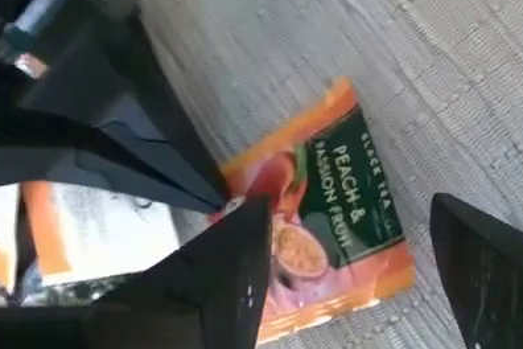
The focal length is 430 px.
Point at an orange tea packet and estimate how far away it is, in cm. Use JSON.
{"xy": [342, 263], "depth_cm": 13.8}
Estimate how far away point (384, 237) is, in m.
0.133
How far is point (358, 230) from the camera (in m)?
0.136
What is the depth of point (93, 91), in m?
0.123
